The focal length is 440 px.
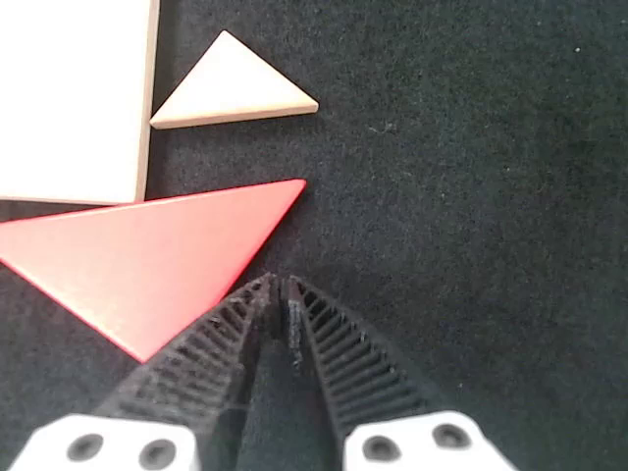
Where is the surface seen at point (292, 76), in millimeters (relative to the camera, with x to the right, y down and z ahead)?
(-5, -49, 143)

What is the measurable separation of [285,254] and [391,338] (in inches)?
1.65

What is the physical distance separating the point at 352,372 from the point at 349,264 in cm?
5.1

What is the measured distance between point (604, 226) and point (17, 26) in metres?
0.195

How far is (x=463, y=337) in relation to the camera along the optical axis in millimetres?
140

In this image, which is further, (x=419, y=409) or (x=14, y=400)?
(x=14, y=400)

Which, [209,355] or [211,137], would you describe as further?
[211,137]

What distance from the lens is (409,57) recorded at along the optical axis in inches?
5.77

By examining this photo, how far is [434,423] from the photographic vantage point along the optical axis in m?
0.078

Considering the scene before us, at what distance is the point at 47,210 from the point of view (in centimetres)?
13.2

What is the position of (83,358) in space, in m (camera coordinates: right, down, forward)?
(-0.065, 0.037, 0.129)

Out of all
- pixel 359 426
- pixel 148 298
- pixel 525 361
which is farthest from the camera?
pixel 525 361

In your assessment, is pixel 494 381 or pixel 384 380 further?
pixel 494 381

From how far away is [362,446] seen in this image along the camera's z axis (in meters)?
0.074

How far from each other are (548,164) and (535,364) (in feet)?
0.213

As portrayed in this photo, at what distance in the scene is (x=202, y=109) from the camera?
0.433 feet

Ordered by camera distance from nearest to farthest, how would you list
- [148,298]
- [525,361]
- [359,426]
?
[359,426], [148,298], [525,361]

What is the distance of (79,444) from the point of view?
7.3 centimetres

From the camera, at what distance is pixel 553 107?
149mm

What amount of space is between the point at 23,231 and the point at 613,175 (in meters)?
0.183

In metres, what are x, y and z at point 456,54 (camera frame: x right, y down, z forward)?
(0.049, -0.058, 0.148)

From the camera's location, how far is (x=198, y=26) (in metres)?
0.142

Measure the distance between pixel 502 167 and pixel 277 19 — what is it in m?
0.088
